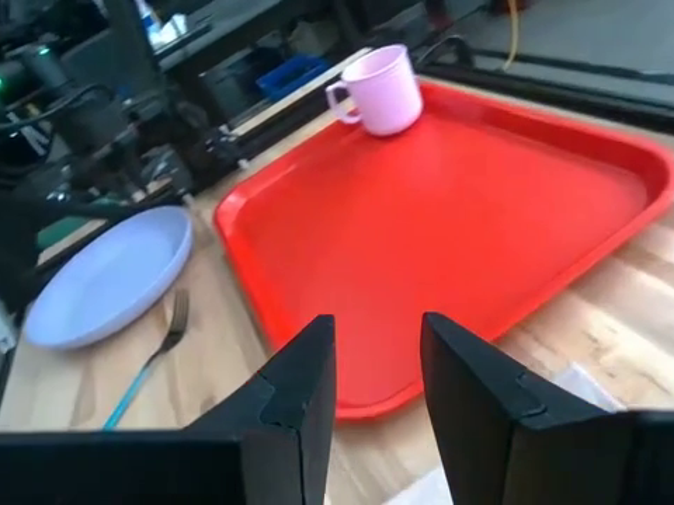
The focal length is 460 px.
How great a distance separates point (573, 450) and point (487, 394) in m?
0.020

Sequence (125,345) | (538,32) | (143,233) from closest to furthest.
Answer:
(125,345) < (143,233) < (538,32)

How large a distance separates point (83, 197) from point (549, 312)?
2.278 ft

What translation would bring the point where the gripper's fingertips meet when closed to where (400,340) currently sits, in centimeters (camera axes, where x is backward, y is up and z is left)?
(-25.6, -5.1, -4.2)

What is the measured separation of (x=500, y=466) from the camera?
0.063m

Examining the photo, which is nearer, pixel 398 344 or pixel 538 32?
pixel 398 344

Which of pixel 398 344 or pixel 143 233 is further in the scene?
pixel 143 233

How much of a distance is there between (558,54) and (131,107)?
2773 millimetres

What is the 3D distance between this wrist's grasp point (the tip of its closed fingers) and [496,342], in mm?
248

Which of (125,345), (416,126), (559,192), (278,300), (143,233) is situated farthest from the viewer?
(143,233)

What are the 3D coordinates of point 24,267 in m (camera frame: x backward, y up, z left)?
(-0.737, -0.024, 0.515)

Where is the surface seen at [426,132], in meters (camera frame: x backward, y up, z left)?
(-0.590, 0.155, -0.115)

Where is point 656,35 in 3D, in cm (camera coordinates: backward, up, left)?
(-236.5, 113.0, -166.3)

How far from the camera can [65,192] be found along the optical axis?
2.275 feet

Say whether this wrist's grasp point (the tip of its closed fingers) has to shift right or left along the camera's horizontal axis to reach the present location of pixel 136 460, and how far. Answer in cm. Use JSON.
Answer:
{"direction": "left", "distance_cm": 2.5}

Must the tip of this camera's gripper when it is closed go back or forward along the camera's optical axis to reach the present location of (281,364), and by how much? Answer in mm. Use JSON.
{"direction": "back", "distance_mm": 32}

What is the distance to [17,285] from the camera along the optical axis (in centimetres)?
71.2

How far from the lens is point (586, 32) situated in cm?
268.6

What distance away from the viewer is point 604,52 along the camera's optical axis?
245.5 cm

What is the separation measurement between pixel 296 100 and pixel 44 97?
43.8cm

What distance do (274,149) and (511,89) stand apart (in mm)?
381

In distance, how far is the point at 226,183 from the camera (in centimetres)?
74.8

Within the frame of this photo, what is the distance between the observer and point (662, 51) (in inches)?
88.41

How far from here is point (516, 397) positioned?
2.53 inches

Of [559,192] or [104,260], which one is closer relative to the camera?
[559,192]

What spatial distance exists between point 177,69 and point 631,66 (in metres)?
2.267

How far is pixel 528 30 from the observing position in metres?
3.046
